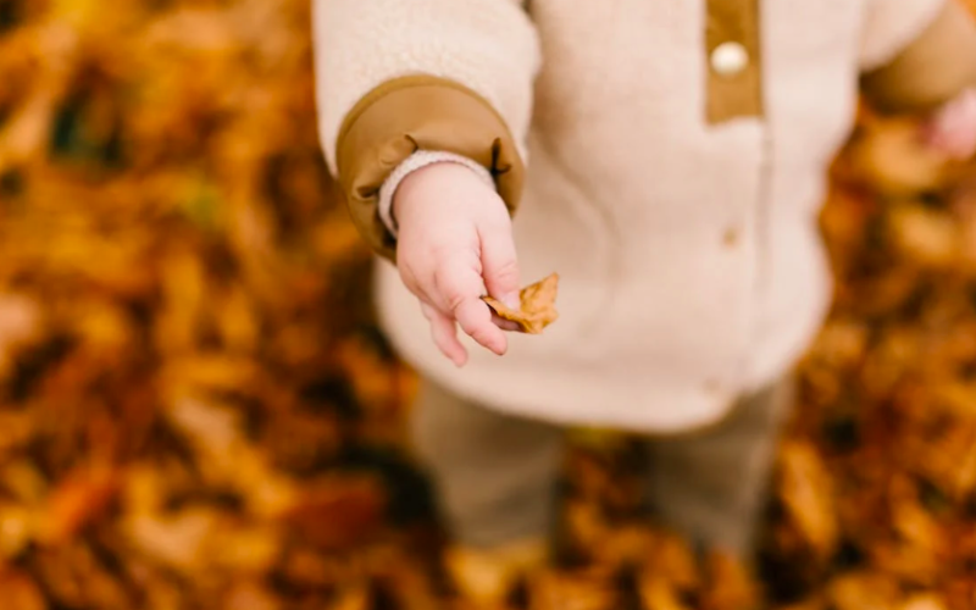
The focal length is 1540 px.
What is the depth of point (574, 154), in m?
0.814
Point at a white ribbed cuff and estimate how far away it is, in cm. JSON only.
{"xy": [414, 167], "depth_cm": 68.3}
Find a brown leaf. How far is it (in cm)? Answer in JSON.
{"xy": [531, 306], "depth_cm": 68.5}
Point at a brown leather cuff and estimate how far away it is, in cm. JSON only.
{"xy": [412, 132], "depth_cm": 67.9}
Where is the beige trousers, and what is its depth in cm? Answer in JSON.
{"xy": [528, 465], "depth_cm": 112.0}
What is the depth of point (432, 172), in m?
0.679
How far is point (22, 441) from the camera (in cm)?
122.5
